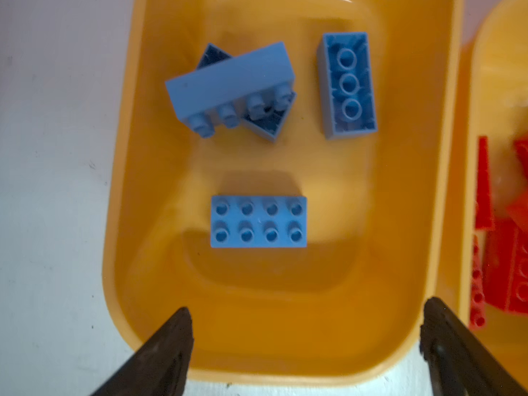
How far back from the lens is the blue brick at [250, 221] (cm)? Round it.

16

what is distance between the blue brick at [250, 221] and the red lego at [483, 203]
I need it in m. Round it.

0.17

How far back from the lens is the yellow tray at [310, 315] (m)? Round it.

0.17

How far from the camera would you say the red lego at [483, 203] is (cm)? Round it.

17

